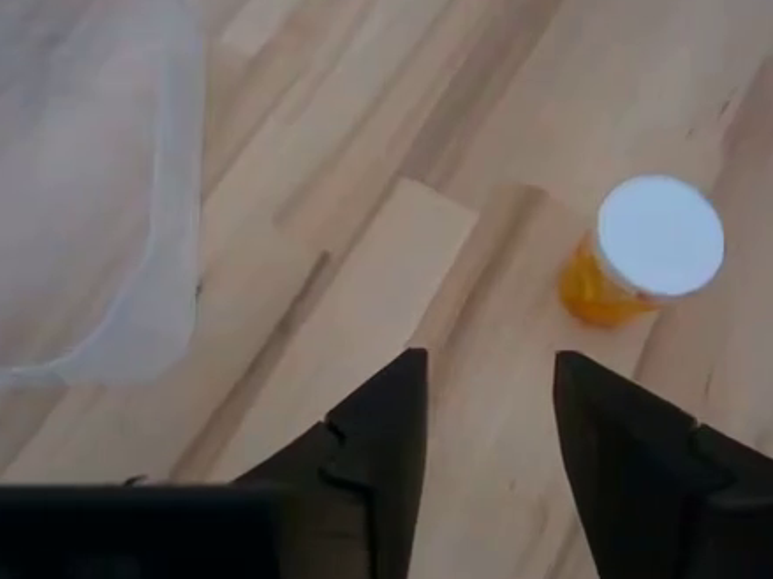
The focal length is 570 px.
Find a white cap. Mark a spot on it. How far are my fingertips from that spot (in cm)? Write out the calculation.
Where the fingertips would meet: pixel (499, 380), depth ≈ 11.0 cm
White cap: pixel (659, 243), depth ≈ 19.7 cm
Ahead = object depth - fingertip depth = 19.7 - 11.0 = 8.7 cm
Right of the fingertips ≈ 6.4 cm
Down from the fingertips ≈ -3.2 cm
Straight-line distance = √(ahead² + right² + down²) = √(8.7² + 6.4² + (-3.2)²) = 11.3 cm
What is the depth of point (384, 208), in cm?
26.6
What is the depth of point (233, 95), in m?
0.275
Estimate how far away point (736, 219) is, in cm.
28.0
